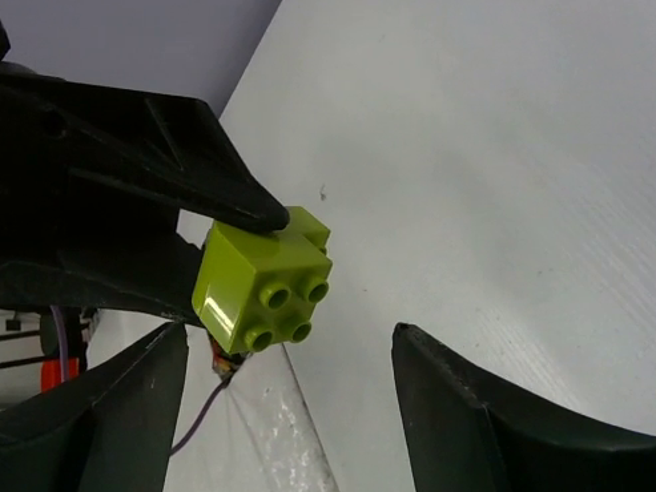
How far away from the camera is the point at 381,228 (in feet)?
1.561

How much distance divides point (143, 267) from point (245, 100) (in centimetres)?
56.3

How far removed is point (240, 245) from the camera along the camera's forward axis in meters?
0.156

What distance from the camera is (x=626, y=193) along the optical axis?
325mm

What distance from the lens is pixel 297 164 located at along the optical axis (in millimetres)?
592

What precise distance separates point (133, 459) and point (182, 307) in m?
0.085

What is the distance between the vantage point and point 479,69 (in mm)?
420

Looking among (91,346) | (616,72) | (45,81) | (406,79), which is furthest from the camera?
(91,346)

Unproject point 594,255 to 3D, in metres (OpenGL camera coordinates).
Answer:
(0.163, -0.006, -0.333)

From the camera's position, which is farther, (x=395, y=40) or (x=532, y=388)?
(x=395, y=40)

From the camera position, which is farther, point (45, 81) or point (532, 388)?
point (532, 388)

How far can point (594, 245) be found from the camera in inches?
13.15

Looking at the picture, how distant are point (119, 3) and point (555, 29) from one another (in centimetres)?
52.7

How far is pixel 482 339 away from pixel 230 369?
34.4 centimetres

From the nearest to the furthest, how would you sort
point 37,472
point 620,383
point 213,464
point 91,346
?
point 37,472 → point 620,383 → point 213,464 → point 91,346

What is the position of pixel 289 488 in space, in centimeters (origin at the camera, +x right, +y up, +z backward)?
(-3.9, -24.2, -51.5)

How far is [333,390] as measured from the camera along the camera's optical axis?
48.8 cm

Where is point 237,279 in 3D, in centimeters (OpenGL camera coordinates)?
(-2.7, -1.0, -15.2)

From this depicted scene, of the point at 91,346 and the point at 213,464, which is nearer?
the point at 213,464

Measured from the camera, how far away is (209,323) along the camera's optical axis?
164 mm

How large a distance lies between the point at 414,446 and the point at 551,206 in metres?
0.279

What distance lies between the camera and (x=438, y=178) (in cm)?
43.5

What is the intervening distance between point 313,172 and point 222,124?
0.825ft
